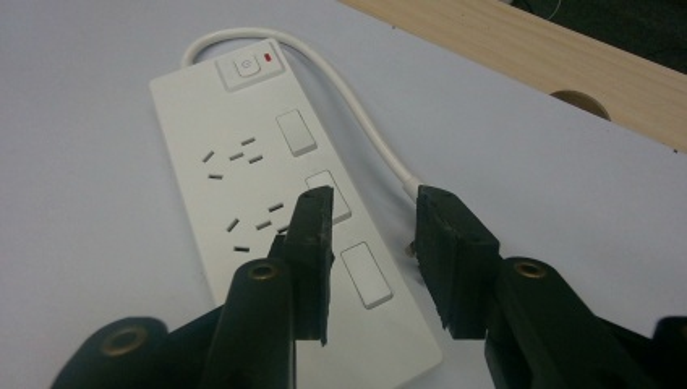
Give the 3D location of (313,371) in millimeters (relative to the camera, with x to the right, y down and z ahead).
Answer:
(-13, 76, 151)

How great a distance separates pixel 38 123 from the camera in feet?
0.779

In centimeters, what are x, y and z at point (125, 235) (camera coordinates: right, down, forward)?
(-12.6, 2.4, 20.3)

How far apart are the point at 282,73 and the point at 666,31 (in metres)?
1.435

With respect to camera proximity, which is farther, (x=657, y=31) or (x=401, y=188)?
(x=657, y=31)

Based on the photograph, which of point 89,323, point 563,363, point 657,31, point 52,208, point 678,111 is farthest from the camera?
point 657,31

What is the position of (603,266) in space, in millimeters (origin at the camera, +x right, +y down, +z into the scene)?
(141, 39, 189)

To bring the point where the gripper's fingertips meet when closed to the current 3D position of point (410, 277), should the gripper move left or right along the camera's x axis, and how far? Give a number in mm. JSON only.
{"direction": "right", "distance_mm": 27}

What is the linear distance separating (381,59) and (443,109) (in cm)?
5.9

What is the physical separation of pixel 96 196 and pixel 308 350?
16.3 cm

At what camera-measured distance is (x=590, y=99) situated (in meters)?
0.252

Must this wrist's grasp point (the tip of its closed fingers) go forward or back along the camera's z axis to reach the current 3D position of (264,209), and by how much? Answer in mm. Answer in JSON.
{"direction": "forward", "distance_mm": 69}

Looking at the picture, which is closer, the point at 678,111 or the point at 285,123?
the point at 285,123

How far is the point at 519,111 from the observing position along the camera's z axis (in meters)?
0.230

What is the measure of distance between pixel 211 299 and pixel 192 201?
2.08 inches

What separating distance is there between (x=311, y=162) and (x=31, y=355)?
0.173m

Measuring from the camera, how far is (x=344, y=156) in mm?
220

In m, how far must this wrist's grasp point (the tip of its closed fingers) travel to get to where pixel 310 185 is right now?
0.078

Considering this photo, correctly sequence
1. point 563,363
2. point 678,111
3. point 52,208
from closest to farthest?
point 563,363 < point 52,208 < point 678,111

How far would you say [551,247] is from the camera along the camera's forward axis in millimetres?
194

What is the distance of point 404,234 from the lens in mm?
199

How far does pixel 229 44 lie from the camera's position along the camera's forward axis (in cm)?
26.0

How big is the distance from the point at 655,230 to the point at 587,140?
0.208 ft

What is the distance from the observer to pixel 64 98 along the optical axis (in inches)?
9.68

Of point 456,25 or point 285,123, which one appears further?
point 456,25

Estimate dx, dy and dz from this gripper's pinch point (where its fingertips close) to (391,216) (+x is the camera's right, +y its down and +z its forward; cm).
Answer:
(1.9, 0.6, 9.1)

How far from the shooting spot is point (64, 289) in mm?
192
